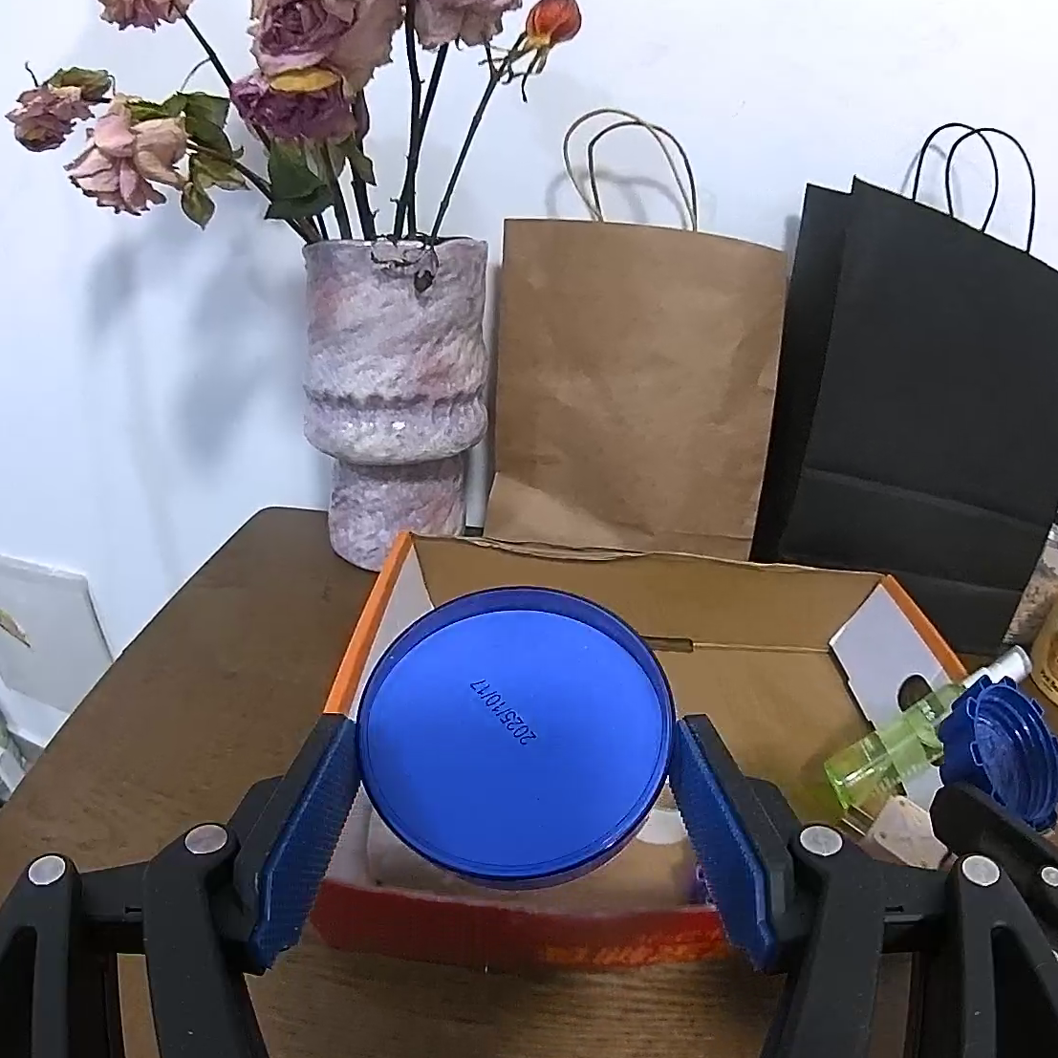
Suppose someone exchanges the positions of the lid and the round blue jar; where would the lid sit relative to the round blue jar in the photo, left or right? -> left
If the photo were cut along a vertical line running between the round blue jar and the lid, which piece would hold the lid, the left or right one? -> right
